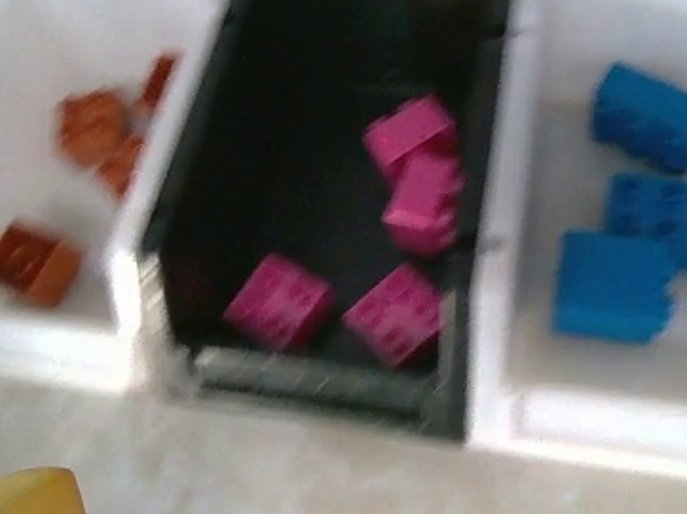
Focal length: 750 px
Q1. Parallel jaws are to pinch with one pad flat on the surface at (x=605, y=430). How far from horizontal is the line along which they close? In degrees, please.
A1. Roughly 44°.

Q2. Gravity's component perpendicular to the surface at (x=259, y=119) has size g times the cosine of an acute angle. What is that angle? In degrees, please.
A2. Roughly 89°.

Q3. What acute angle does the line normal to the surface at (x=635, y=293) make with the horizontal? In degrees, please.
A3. Roughly 88°.

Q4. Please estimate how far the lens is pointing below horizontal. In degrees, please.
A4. Roughly 62°.

